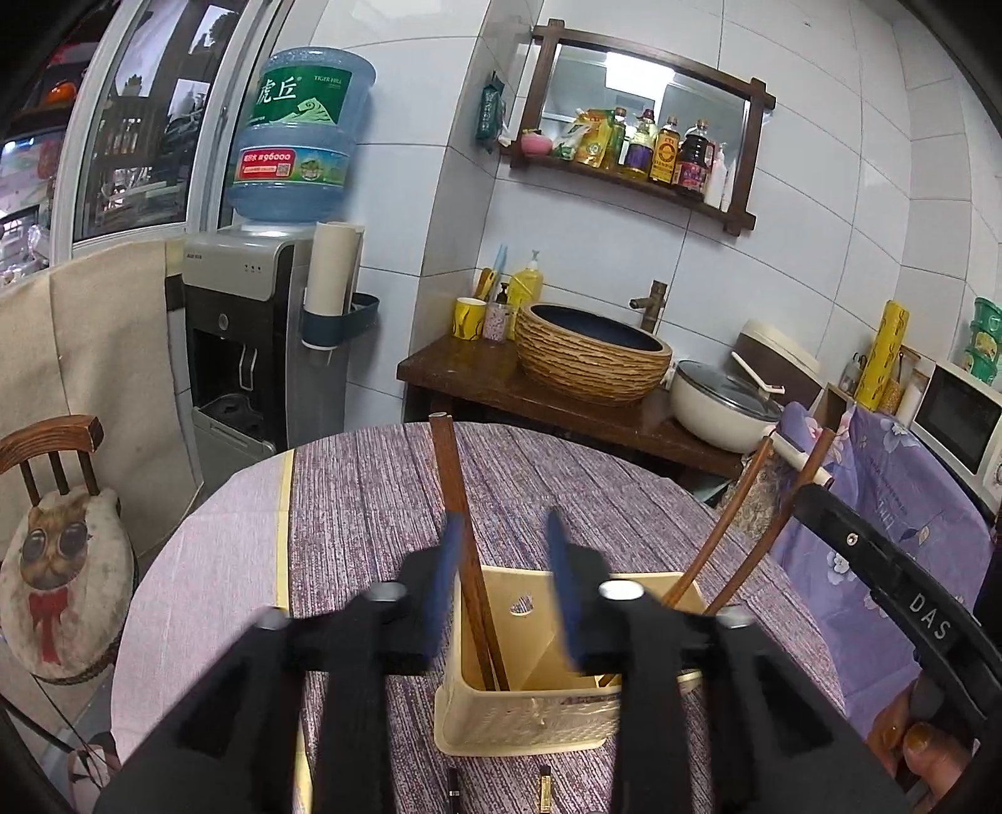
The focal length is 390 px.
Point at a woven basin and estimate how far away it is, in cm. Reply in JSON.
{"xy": [592, 350], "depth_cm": 73.9}
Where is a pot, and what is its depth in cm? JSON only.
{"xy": [721, 401], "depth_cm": 69.4}
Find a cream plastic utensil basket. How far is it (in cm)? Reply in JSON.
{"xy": [533, 708], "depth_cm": 13.6}
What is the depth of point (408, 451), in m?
0.519
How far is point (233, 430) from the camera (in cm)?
70.3
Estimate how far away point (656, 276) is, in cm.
102.7
